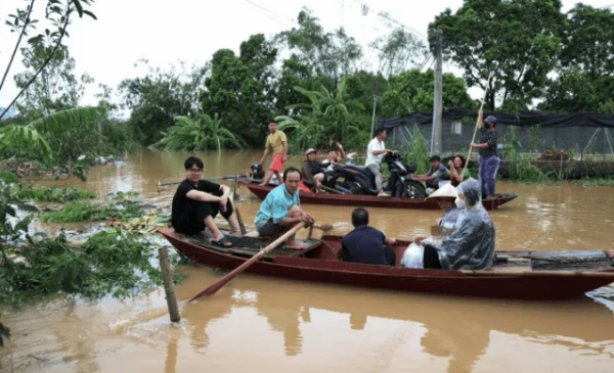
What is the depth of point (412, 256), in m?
5.727
